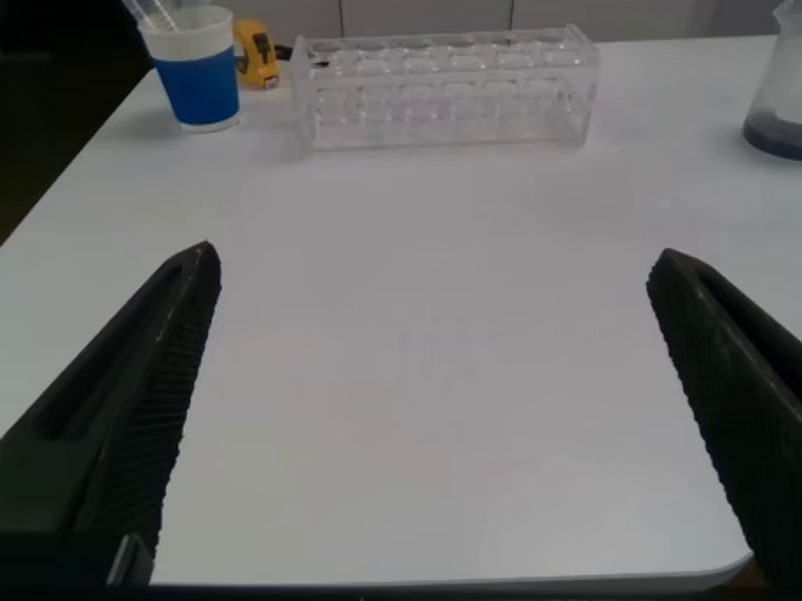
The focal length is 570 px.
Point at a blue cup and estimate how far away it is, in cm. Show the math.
Location: (191, 51)
Edges: (162, 83), (233, 58)
Size in the image = √((233 − 162)² + (83 − 58)²) = 75 px
Actual size ≈ 6.4 cm
Depth = focal length × actual size ÷ size in the image = 570 × 6.4 ÷ 75 = 48.6 cm
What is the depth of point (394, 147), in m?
0.47
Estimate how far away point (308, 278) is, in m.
0.35
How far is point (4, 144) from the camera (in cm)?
216.7
